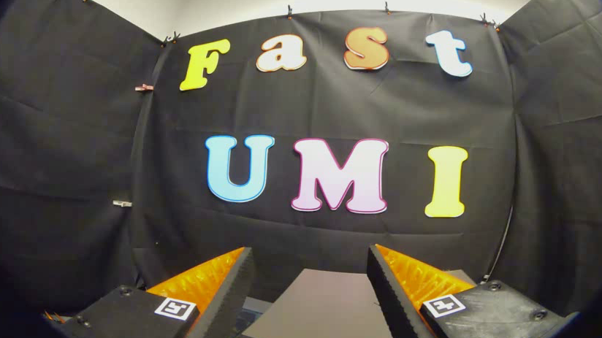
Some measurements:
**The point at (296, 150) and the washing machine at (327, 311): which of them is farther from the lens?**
the point at (296, 150)

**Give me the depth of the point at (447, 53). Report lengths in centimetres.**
78.7 centimetres

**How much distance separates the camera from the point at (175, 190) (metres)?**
1.042 metres

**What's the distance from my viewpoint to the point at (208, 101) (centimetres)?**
105.1 centimetres

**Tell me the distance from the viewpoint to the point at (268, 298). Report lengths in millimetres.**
873 millimetres

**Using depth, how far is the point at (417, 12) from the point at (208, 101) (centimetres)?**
124.3 centimetres

